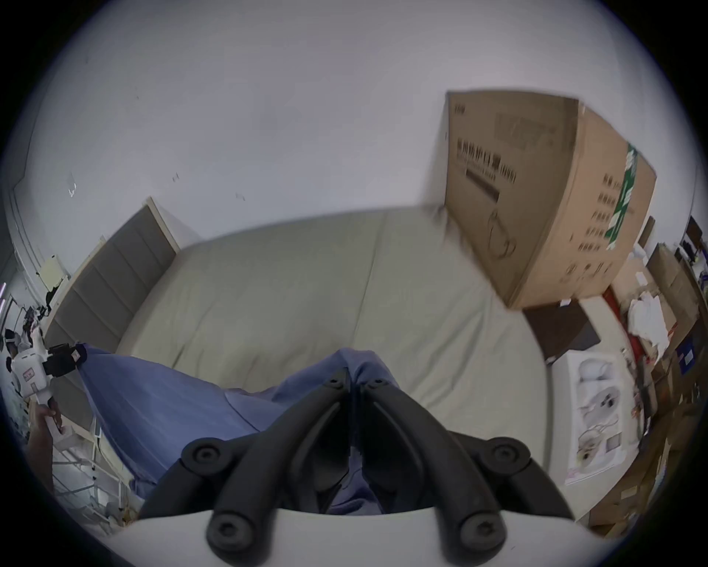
Q: Give an estimate of the distance between the surface at 509,344 and the surface at 337,189. Use centimetres. A rough figure will do. Just the number.
A: 82
Q: Give an estimate of the distance between the surface at 478,400 and the surface at 420,230. Use centimetres. A rough figure will do. Just the number.
A: 58
Q: Give an estimate of the distance between the surface at 419,341 and the surface at 271,190. Use centimetres. A rough figure will do. Just the number.
A: 84
Q: the depth at the surface at 509,344, in centimetres? A rough figure will do. Just the number.
A: 38
Q: Let me know the depth of the surface at 271,190. Use centimetres. A rough figure will do. Just the number.
A: 82
Q: What's the distance to the surface at 337,189 from the camera position, in centimetres? A rough figure will do. Just the number.
A: 83
Q: Which is nearest the camera out of the surface at 514,160 and the surface at 420,230?
A: surface at 514,160
